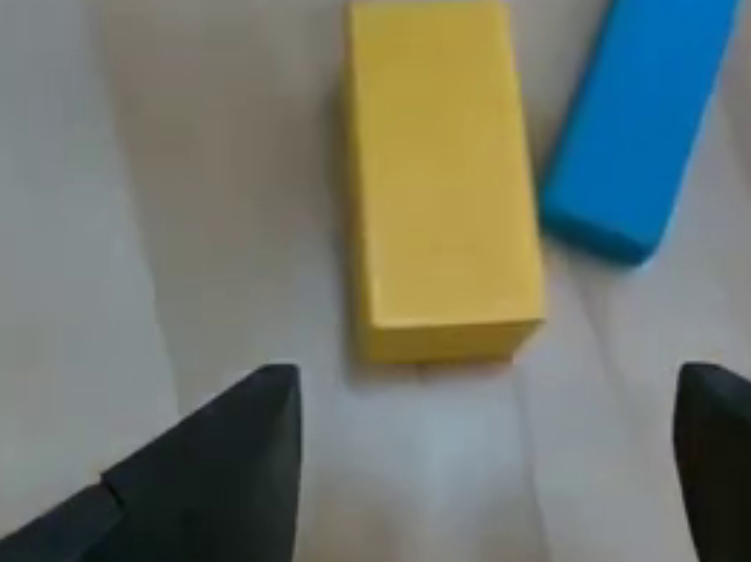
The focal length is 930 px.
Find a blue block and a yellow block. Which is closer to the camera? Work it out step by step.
Blue block: at (649, 78), depth ≈ 18.4 cm
Yellow block: at (442, 219), depth ≈ 15.7 cm
Comparison: 15.7 < 18.4
Closer to the camera: yellow block
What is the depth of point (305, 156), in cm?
19.0
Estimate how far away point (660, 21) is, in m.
0.189
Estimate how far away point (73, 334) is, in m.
0.175
